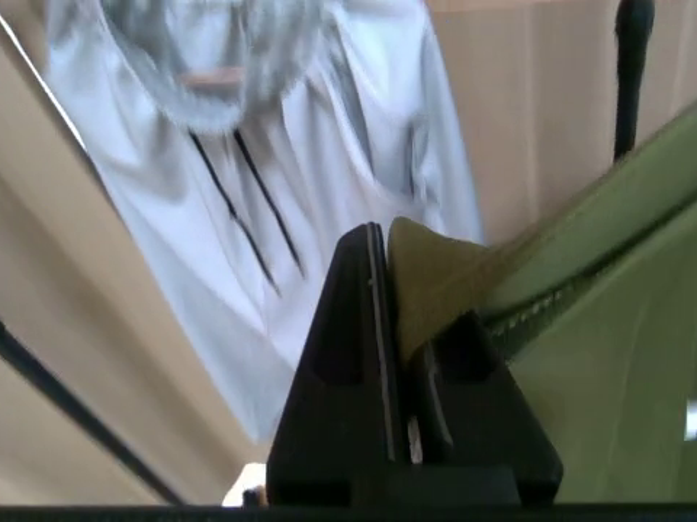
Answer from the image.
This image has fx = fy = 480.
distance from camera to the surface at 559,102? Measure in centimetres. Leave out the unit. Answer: 84.4
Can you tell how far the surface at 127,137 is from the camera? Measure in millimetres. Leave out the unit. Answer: 492
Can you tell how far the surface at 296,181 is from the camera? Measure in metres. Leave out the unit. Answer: 0.410
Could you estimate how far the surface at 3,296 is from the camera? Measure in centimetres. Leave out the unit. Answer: 67.2
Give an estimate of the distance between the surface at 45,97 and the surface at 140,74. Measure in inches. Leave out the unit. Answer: 8.9
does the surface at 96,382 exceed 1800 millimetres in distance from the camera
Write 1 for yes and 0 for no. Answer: 0
